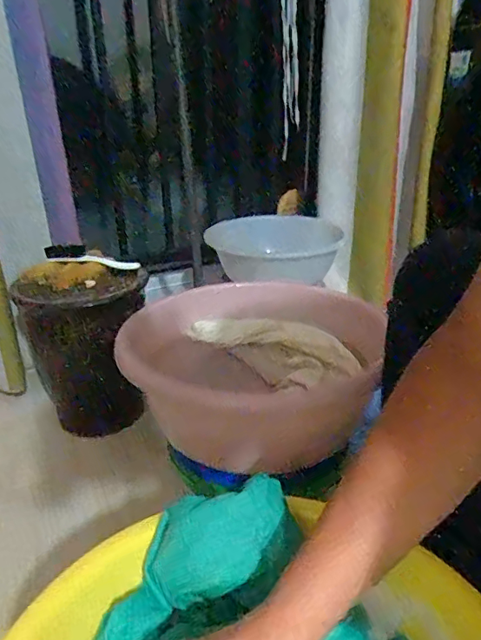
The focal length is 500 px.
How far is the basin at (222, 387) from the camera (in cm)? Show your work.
Edges: (116, 366), (382, 366)
Physical span ≈ 36.9 cm
Span in the image = 382 - 116 = 266 px
Depth = focal length · physical span / span in the image = 500 · 36.9 / 266 = 69.4 cm
